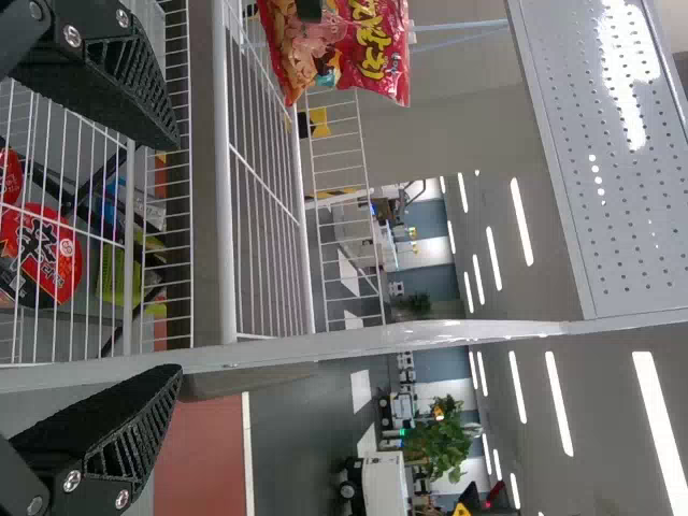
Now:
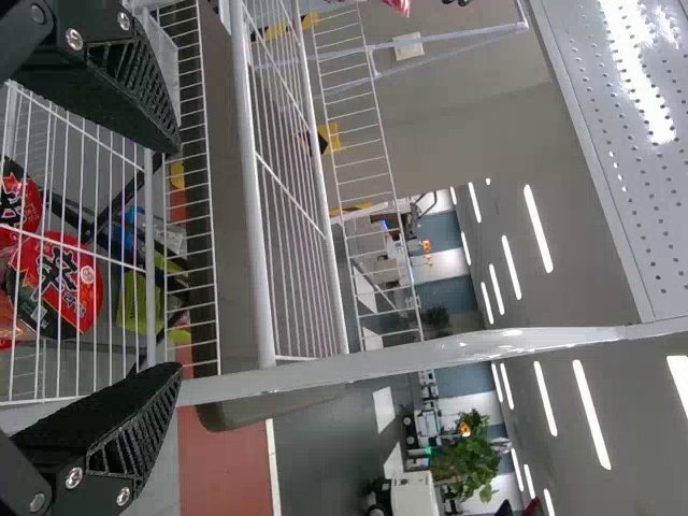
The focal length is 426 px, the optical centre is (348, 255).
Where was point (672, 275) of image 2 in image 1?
[615, 278]
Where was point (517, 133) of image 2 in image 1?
[503, 128]
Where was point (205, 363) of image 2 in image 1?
[179, 338]
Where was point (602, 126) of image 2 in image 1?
[565, 134]
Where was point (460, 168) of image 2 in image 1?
[446, 158]
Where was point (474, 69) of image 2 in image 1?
[465, 61]
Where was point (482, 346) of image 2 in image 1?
[423, 334]
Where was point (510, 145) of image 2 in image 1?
[496, 139]
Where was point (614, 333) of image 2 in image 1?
[558, 328]
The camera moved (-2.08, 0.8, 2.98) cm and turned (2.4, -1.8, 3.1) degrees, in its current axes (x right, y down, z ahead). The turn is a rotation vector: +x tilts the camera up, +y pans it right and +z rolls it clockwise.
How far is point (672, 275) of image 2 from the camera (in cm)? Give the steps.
In image 1: (615, 278)
Lens distortion: small
With the camera's turn undone = (615, 278) rotated by (-2.4, 1.8, -3.1) degrees = (636, 281)
Disparity in x = 636 − 672 = -36 px
Pixels from centre = 636 − 348 = 288 px
Depth = (focal length × move right − pixels from centre × move ahead) ÷ disparity = (426 × (-2.08) − 288 × 2.98) ÷ (-36) = (-886.08 − 858.24) ÷ (-36) = -1744.32 ÷ (-36) = 48.5 cm
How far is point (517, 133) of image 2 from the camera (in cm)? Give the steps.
In image 1: (503, 128)
Lens distortion: small
With the camera's turn undone = (503, 128) rotated by (-2.4, 1.8, -3.1) degrees = (510, 137)
Disparity in x = 510 − 517 = -7 px, too small to triangulate
Estimated depth ≈ 196.3 cm
